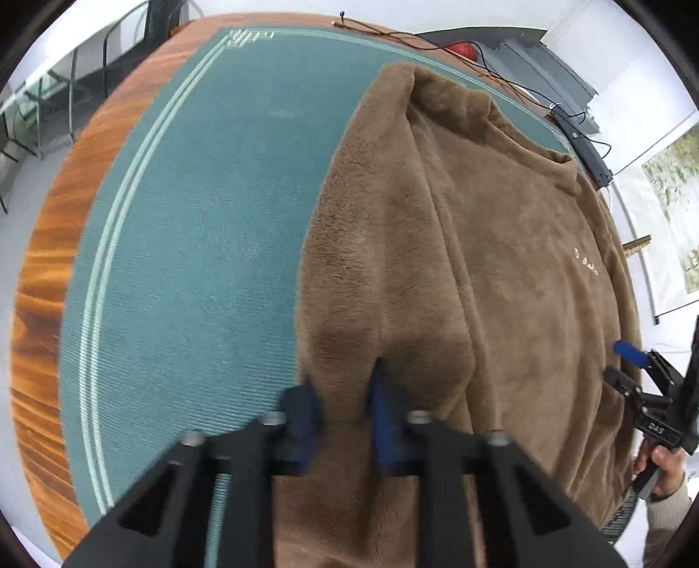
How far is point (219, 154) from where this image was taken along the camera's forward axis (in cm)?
16.1

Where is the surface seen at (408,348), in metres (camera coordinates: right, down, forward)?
(0.029, 0.023, 0.119)

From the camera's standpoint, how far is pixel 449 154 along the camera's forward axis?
20.1 centimetres

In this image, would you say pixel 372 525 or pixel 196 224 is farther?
pixel 196 224

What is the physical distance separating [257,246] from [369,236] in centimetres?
6.9

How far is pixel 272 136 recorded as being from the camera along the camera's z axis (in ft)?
0.574

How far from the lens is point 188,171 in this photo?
152 millimetres

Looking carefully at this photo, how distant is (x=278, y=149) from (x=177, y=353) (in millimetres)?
153

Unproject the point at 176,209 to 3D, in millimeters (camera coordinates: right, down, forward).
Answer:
(-109, -57, 144)

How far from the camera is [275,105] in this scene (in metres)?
0.186

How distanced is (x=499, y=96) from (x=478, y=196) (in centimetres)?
34.2

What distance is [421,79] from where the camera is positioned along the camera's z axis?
18.9 centimetres

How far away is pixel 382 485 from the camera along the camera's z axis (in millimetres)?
103

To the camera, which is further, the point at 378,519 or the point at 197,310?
the point at 197,310

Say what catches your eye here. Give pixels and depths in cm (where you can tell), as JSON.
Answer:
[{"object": "round wooden table", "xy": [48, 262]}, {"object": "mat", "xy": [197, 218], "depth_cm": 14.6}, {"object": "sweater", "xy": [459, 262], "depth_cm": 16.3}]

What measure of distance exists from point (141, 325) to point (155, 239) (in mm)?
54

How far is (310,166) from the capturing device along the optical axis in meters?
0.175

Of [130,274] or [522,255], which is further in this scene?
[522,255]
